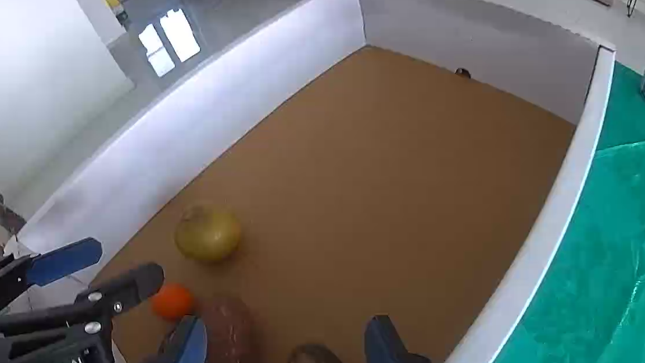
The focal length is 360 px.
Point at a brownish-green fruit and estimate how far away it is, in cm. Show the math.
Pixel: (208, 232)
Edges: (176, 226), (239, 242)
Span in the image = √((239 - 176)² + (242 - 226)²) = 65 px
Physical span ≈ 5.0 cm
Distance from the camera = focal length × physical span / span in the image = 360 × 5.0 / 65 = 27.7 cm
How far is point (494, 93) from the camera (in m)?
0.293
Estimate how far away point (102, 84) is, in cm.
164.7
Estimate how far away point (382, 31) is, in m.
0.357
